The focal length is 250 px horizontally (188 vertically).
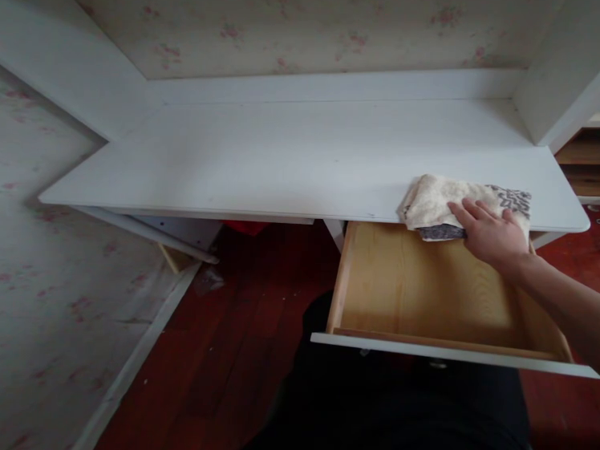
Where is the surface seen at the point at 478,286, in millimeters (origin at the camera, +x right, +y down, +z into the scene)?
(391, 180, 482)

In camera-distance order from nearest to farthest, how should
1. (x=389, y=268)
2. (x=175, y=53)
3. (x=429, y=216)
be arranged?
(x=429, y=216) → (x=389, y=268) → (x=175, y=53)

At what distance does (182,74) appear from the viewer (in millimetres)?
852

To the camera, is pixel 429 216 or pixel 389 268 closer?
pixel 429 216

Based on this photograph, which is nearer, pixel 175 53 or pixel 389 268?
pixel 389 268

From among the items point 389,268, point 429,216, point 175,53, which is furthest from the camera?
point 175,53

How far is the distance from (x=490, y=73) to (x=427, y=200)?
612 mm

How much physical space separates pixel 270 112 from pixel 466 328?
0.906 meters

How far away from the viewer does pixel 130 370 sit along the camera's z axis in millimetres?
1297

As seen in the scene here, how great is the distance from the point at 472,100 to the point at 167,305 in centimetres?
169.5

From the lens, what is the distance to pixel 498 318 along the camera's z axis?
17.42 inches

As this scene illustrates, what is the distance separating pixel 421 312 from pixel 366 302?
11.7 cm

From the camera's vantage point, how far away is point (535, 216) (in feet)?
1.293

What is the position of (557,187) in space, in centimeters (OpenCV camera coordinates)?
(52.1, -9.8, 39.4)

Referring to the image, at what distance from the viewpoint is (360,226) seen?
0.641 metres

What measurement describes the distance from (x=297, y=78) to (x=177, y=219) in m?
0.860

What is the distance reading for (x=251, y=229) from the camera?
56.61 inches

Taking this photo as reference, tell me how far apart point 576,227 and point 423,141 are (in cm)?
41.8

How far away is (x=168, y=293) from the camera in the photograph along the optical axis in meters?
1.410

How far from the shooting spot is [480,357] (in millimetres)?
321

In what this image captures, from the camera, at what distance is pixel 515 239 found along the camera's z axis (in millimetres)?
303

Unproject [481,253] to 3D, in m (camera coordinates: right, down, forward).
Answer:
(0.271, 0.058, 0.324)
